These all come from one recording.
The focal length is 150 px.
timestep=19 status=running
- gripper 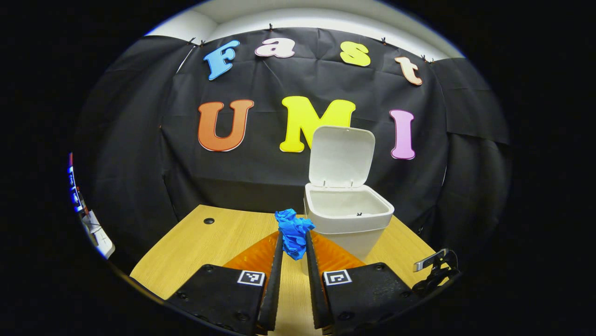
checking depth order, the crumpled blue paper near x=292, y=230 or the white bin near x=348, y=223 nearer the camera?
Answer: The crumpled blue paper.
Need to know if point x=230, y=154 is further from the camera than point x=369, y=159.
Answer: Yes.
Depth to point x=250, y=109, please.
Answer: Looks like 60.7 centimetres.
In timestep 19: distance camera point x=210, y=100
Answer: About 56.7 centimetres from the camera.
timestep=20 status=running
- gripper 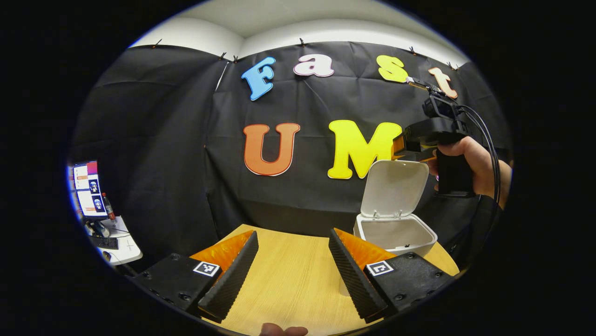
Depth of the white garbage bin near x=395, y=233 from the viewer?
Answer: Estimated at 35.1 centimetres.
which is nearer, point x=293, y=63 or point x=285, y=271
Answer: I'd say point x=285, y=271.
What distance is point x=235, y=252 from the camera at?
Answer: Depth: 9.2 centimetres.
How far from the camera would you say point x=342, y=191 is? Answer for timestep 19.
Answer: It's roughly 42.2 centimetres from the lens.
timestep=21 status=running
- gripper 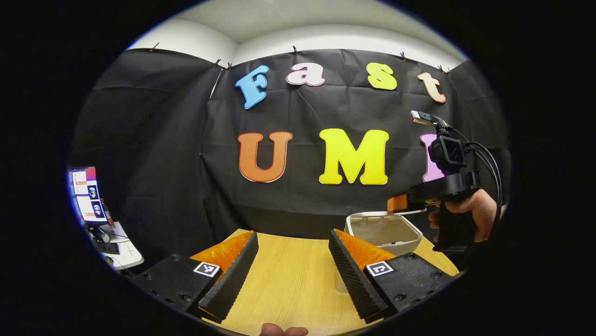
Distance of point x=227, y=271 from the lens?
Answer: Looks like 6.4 centimetres.
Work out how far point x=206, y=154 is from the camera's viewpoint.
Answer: It's about 66.3 centimetres away.
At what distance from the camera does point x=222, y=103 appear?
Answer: I'd say 64.2 centimetres.
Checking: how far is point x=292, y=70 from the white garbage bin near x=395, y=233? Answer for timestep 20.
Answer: I get 95.2 centimetres.
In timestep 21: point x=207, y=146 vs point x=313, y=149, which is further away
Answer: I'd go with point x=207, y=146.
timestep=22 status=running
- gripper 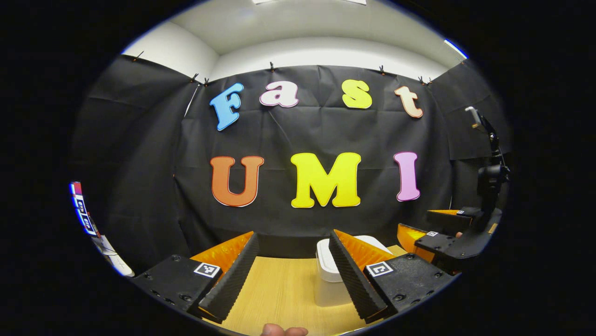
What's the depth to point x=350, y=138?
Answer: Point x=350, y=138 sits about 66.4 centimetres away.
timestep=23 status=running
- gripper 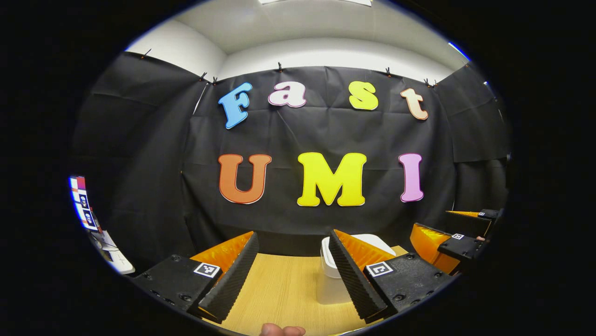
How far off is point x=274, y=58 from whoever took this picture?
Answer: The depth is 89.4 centimetres.
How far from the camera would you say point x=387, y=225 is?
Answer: 57.8 centimetres or so.
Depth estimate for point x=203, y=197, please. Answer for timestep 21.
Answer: The depth is 69.2 centimetres.
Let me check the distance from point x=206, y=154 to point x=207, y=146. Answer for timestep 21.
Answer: I'd say 5.3 centimetres.
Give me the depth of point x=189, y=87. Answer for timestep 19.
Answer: Roughly 49.6 centimetres.
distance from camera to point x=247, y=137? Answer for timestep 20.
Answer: I'd say 69.1 centimetres.
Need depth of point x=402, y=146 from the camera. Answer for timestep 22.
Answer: 58.9 centimetres or so.
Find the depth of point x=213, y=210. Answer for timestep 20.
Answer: It's 71.1 centimetres away.
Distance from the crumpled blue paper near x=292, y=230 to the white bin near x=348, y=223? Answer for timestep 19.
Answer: About 15.5 centimetres.
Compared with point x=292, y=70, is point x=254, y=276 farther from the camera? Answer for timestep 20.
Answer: No.
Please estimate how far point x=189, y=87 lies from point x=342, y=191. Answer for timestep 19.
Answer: The distance is about 90.3 centimetres.
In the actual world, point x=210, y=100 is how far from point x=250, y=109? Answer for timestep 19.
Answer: They're about 23.3 centimetres apart.
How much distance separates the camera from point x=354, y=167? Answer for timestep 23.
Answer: Depth: 64.0 centimetres.
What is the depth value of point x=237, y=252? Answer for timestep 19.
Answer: Around 39.5 centimetres.
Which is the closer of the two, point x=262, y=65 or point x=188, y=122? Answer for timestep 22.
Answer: I'd say point x=188, y=122.
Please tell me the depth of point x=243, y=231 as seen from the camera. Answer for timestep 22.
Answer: That's 61.7 centimetres.
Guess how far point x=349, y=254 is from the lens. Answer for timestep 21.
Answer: About 8.9 centimetres.
